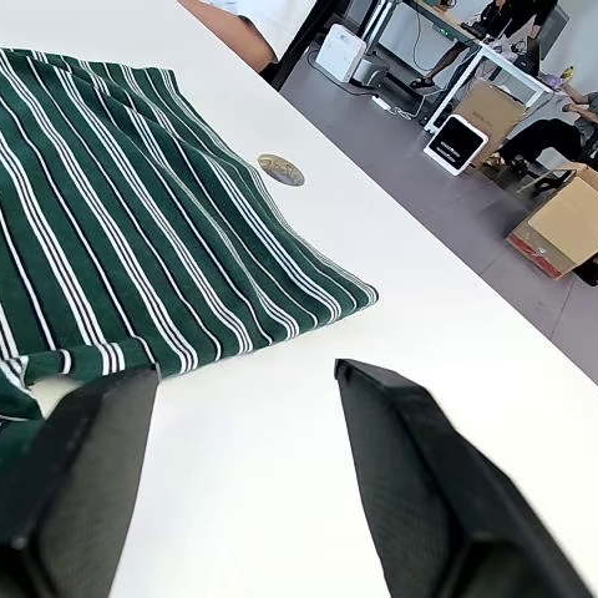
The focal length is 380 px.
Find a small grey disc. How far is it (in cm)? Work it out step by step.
Location: (279, 170)
Edges: (257, 158), (304, 182)
Apparent size = sqrt((304 - 257)**2 + (182 - 158)**2) = 53 px
True size ~ 5.4 cm
Distance = focal length * true size / apparent size = 380 * 5.4 / 53 = 38.7 cm
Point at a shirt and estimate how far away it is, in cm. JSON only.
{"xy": [14, 251], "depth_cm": 19.3}
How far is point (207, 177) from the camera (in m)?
0.312
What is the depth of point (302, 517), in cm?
17.6
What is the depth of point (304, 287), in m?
0.274
